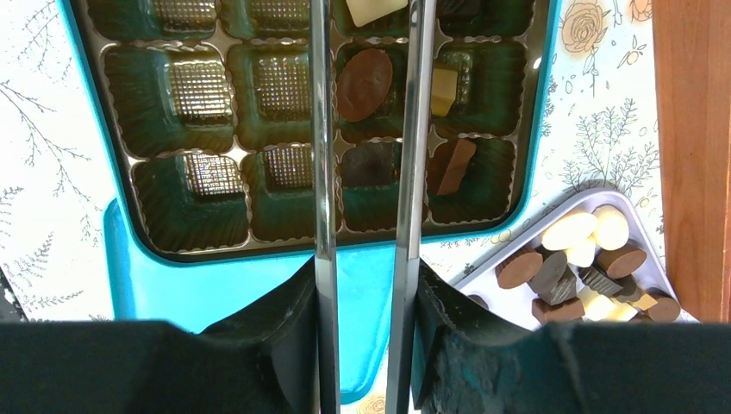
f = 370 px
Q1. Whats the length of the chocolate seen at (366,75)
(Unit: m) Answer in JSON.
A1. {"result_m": 0.036}

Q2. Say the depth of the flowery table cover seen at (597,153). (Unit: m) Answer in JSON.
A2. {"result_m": 0.259}

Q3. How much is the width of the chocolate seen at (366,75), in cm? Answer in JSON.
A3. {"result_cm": 2.4}

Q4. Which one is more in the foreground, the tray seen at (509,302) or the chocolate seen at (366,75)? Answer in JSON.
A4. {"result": "chocolate"}

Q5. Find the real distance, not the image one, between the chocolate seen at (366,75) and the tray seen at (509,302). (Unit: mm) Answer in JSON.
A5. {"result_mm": 222}

